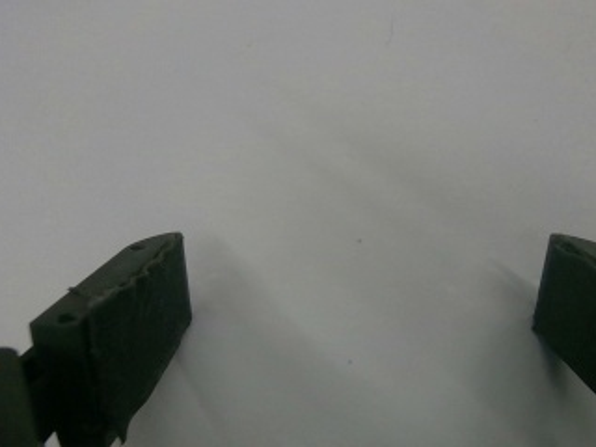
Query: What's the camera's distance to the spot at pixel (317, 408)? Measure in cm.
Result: 10.8 centimetres.
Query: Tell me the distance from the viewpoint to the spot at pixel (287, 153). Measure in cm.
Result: 14.1 centimetres.
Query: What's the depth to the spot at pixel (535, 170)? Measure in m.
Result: 0.132 metres.
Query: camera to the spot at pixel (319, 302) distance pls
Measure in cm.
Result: 12.0 centimetres.
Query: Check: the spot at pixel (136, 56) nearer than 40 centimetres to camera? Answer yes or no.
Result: Yes.
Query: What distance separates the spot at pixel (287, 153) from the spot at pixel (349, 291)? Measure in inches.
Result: 2.1 inches.
